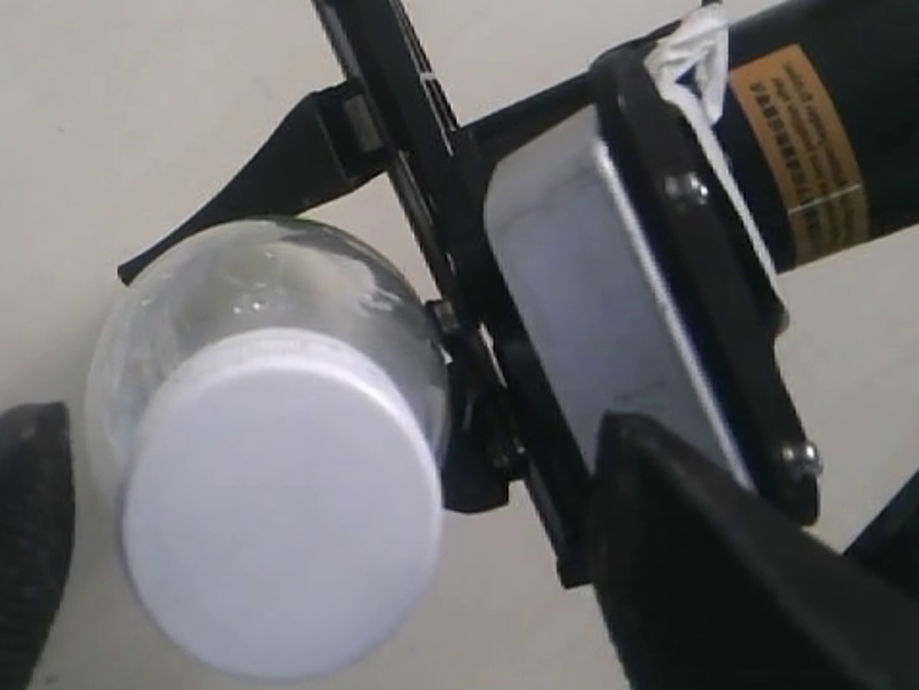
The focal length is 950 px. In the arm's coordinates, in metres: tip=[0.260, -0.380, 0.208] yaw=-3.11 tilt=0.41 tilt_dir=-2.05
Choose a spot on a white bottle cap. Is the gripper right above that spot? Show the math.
White bottle cap: at (284, 515)
Spot straight below the gripper: (346, 480)
Offset right in the image ≈ -0.010 m
Offset up in the image ≈ 0.000 m
Image right, in the arm's axes = (cos(yaw), sin(yaw)) = (cos(-3.11), sin(-3.11)) = (-1.000, -0.032)
Image up, in the arm's axes = (-sin(yaw), cos(yaw)) = (0.032, -1.000)
Move = offset right × image right + offset up × image up = -0.010 × (-1.000, -0.032) + 0.000 × (0.032, -1.000) = (0.010, 0.000) m
Goal = tip + move = (0.260, -0.380) + (0.010, 0.000) = (0.270, -0.380) m
Length of the move = √(0.010² + 0.000²) = 0.010 m
Lined up (within 0.02 m)? 0.010 < 0.02, so yes
